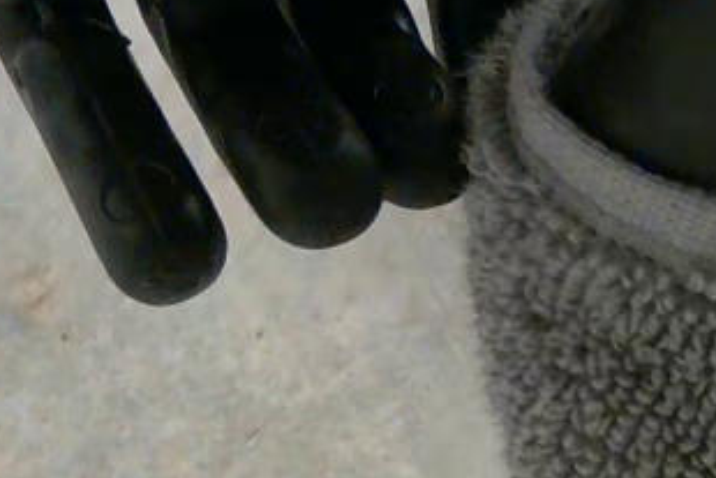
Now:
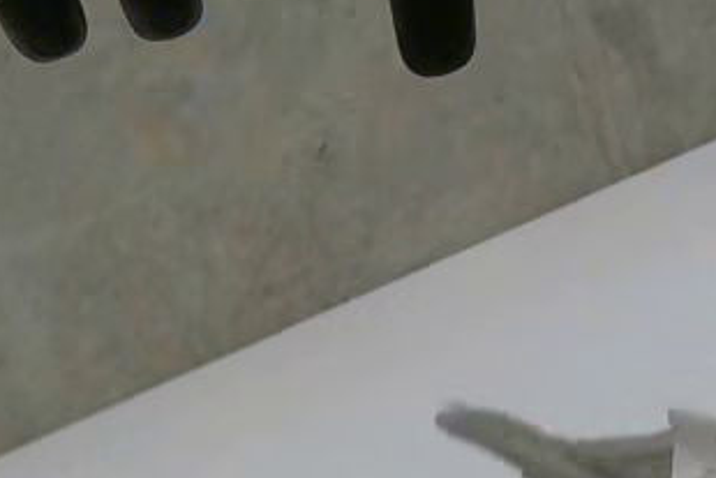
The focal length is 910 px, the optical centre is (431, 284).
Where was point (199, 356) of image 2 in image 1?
out of view
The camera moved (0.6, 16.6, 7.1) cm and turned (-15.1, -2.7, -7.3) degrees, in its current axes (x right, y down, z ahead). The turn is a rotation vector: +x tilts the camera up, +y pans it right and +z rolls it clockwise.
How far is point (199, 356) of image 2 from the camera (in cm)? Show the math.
Match in image 1: out of view, so can't triangulate
Depth ≈ 58.1 cm
